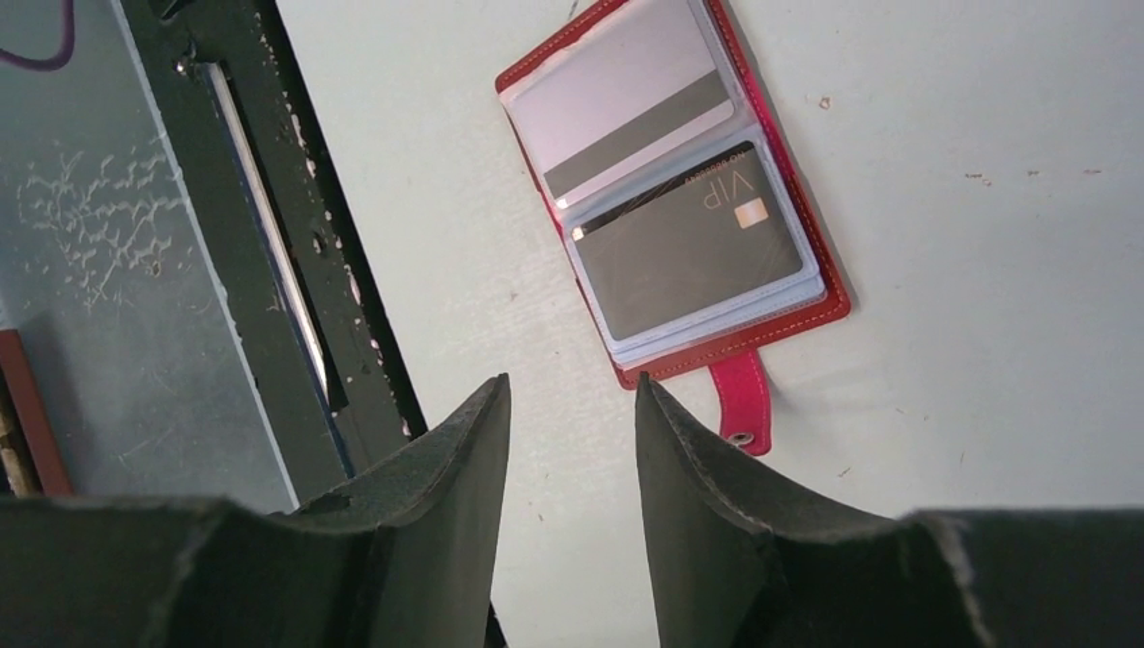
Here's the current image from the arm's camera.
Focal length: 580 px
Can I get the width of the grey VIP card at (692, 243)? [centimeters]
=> About 5.3 centimeters, judging by the image.
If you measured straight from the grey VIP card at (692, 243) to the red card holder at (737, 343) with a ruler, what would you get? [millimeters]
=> I'd say 44 millimeters.
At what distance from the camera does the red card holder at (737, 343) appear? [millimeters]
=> It's roughly 237 millimeters from the lens.
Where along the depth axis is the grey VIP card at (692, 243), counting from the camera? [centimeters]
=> Looks like 23.6 centimeters.
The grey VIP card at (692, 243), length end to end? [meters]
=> 0.085 meters end to end.
